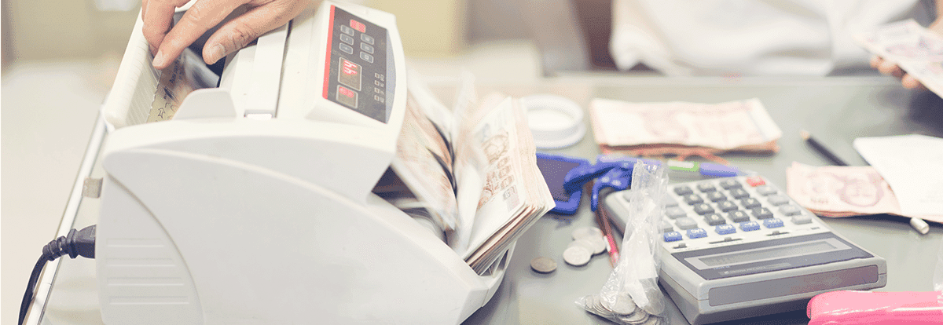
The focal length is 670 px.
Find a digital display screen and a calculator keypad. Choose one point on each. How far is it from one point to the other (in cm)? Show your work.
Digital display screen: pixel (768, 253), depth ≈ 40.1 cm
Calculator keypad: pixel (728, 210), depth ≈ 44.8 cm
Gap in the image plane ≈ 2.3 cm
Depth gap = 44.8 − 40.1 = 4.7 cm
Straight-line distance = √(gap in the image plane² + depth gap²) = √(2.3² + 4.7²) = 5.2 cm
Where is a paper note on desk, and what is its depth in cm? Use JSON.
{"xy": [682, 127], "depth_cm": 58.8}
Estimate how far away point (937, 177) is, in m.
0.50
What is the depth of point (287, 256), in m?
0.34
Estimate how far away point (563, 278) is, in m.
0.43
